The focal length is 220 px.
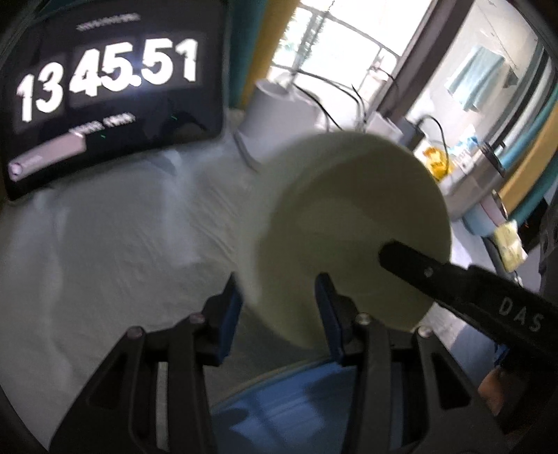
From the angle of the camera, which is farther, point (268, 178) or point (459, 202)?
point (459, 202)

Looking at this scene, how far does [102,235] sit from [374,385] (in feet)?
0.578

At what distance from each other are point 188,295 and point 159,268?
0.087 feet

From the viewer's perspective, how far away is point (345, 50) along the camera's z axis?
1.402 m

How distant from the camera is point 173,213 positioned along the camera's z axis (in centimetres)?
15.1

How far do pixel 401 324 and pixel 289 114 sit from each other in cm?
21.2

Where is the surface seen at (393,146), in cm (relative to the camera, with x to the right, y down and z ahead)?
(6.5, -4.4, 10.1)

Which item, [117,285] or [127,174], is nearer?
[117,285]

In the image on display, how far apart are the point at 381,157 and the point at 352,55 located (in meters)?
2.149

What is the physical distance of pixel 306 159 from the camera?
117 millimetres

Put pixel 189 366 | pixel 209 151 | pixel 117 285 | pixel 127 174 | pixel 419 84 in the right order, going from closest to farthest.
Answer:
1. pixel 189 366
2. pixel 117 285
3. pixel 127 174
4. pixel 209 151
5. pixel 419 84

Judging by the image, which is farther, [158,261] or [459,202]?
[459,202]

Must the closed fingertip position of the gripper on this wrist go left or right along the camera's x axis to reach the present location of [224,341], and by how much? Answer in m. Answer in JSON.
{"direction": "left", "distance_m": 0.020}

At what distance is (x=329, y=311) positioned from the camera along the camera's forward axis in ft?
0.279

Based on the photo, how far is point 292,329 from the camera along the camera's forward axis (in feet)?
0.328

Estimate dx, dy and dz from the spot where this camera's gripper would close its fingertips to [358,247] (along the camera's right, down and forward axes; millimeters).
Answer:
(56, -20, 10)

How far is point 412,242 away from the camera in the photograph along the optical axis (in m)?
0.121

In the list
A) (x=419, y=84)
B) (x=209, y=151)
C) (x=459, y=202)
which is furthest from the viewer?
(x=419, y=84)

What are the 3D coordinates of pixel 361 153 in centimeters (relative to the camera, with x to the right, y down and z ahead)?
(4.9, -4.1, 11.3)

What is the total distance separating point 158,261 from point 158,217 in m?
0.036

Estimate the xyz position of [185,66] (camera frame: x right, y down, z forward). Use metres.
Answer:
(-0.083, -0.144, 0.141)

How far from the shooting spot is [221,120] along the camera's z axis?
191mm

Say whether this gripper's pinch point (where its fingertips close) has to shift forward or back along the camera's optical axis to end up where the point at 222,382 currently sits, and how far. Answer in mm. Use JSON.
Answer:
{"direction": "back", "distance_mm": 32}

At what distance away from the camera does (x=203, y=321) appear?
0.075 metres

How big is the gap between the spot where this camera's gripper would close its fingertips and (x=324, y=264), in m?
0.035

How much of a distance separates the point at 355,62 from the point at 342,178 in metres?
2.197

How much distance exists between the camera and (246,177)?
0.653 ft
